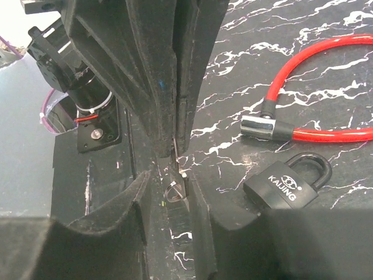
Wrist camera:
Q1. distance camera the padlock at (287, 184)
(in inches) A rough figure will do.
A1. 10 inches

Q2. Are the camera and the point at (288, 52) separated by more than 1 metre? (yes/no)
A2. No

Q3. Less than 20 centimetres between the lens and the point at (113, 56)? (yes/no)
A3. Yes

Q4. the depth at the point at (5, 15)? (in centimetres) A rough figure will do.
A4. 54 centimetres

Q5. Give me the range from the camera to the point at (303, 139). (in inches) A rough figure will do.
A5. 12 inches

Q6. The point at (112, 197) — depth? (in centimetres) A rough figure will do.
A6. 32 centimetres

